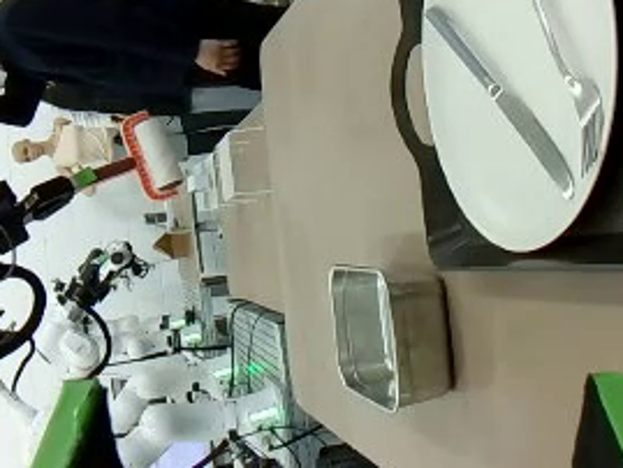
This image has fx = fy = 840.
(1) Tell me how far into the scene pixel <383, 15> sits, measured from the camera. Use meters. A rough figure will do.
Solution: Approx. 0.79 meters.
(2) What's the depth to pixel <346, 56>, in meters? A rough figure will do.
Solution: Approx. 0.92 meters.
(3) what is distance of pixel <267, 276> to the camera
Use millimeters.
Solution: Approx. 2369 millimeters.
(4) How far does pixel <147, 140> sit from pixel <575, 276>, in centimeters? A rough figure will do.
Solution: Approx. 83 centimeters.
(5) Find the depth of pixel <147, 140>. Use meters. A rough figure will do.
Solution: Approx. 1.21 meters.
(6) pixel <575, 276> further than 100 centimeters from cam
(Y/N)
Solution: N.
